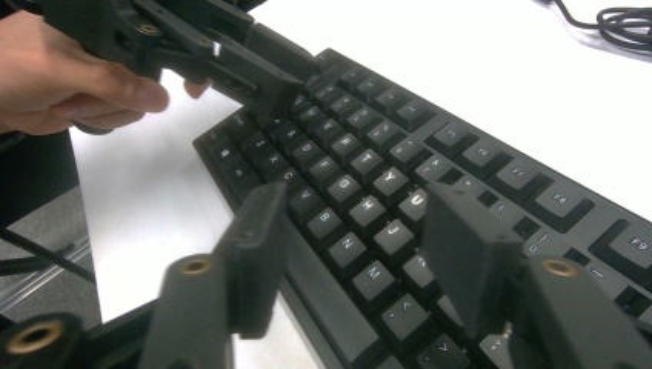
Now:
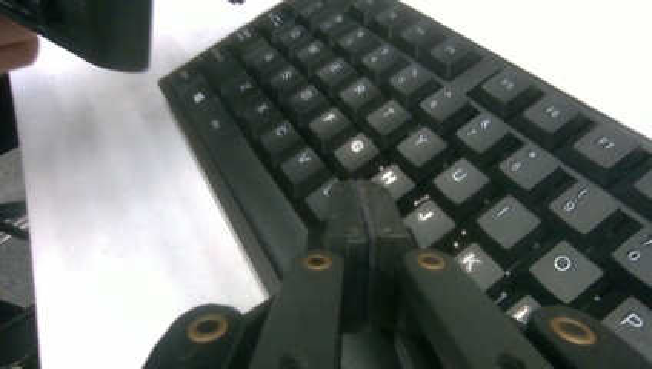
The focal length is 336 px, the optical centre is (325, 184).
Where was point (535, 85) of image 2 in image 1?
[472, 132]
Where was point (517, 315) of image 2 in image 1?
hidden
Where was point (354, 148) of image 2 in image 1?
[342, 185]
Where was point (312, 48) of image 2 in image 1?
[311, 112]
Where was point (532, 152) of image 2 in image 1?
[468, 181]
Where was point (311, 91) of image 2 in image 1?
[310, 144]
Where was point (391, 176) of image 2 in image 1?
[369, 203]
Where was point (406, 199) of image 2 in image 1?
[380, 219]
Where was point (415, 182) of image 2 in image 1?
[387, 207]
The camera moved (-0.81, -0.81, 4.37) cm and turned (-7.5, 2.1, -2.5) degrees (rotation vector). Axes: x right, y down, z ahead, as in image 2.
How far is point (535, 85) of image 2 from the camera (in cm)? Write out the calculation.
In image 1: (472, 132)
Lens distortion: small
Corrected for the turn = (472, 132) rotated by (7.5, -2.1, 2.5) degrees = (465, 93)
Disparity in x = 465 - 535 = -70 px
Pixels from centre = 465 - 325 = 140 px
Depth = (focal length · move right - pixels from centre · move ahead) / disparity = (336 · (-0.81) - 140 · 4.37) / (-70) = (-272.16 - 611.8) / (-70) = -883.96 / (-70) = 12.6 cm
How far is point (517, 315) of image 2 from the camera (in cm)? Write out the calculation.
In image 1: hidden, so can't triangulate
Depth ≈ 8.7 cm
